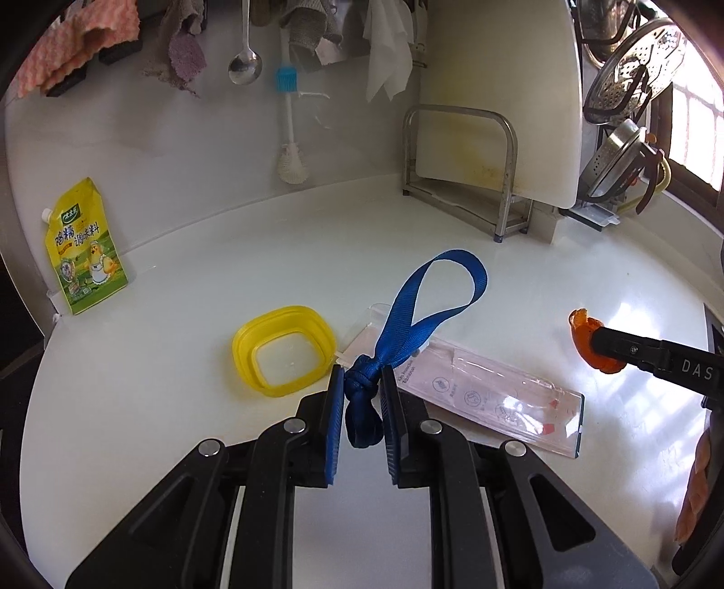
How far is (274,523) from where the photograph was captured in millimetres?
41

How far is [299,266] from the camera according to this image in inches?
11.84

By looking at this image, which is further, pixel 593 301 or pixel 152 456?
pixel 593 301

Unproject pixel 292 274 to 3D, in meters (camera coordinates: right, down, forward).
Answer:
(-0.075, -0.031, 0.289)

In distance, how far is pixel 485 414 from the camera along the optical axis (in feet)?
0.51

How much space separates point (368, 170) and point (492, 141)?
220 millimetres

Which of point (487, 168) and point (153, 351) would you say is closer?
point (153, 351)

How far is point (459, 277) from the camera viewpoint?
0.28m

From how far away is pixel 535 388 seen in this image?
0.542 feet

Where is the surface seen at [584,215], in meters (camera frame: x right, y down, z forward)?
(0.328, -0.129, 0.296)

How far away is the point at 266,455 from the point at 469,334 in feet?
0.62

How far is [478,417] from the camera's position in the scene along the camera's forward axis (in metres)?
0.15

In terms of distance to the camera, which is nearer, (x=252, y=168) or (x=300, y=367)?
(x=300, y=367)

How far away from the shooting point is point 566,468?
116mm

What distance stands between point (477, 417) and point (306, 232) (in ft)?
1.01

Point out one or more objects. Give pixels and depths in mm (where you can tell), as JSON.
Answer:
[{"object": "yellow seasoning pouch", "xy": [84, 258]}, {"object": "metal rack", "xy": [462, 177], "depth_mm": 351}, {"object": "yellow square ring-shaped lid", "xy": [283, 349]}, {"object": "white cutting board", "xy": [502, 91], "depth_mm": 237}, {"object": "flat clear plastic package", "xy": [489, 394]}, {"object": "blue webbing strap", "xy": [421, 313]}]

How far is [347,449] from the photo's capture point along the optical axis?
0.15m

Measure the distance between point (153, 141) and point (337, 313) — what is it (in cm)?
34.1
